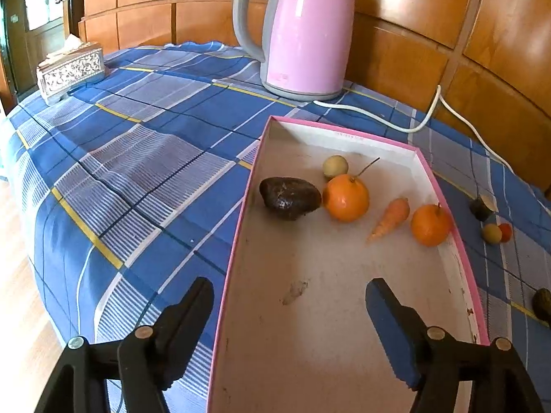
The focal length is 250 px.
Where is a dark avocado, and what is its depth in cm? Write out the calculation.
Position in the image: (290, 198)
Edges: (262, 198), (322, 198)
Apparent size = 322 − 262 = 60 px
Real size ≈ 4.8 cm
Depth = focal length × real size ÷ apparent size = 250 × 4.8 ÷ 60 = 20.0 cm
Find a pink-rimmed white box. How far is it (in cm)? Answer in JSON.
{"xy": [245, 209], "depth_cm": 19.0}
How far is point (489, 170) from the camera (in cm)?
36.3
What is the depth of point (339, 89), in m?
0.400
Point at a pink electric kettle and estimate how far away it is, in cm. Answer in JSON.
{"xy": [303, 23], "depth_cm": 29.4}
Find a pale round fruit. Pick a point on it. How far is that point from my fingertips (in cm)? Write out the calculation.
Where the fingertips would meet: at (288, 278), depth ≈ 13.1 cm
Pale round fruit: at (335, 167), depth ≈ 24.4 cm
Ahead = object depth − fingertip depth = 24.4 − 13.1 = 11.3 cm
Right of the fingertips ≈ 4.7 cm
Down from the fingertips ≈ -7.9 cm
Straight-line distance = √(ahead² + right² + down²) = √(11.3² + 4.7² + (-7.9)²) = 14.6 cm
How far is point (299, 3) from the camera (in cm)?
27.2
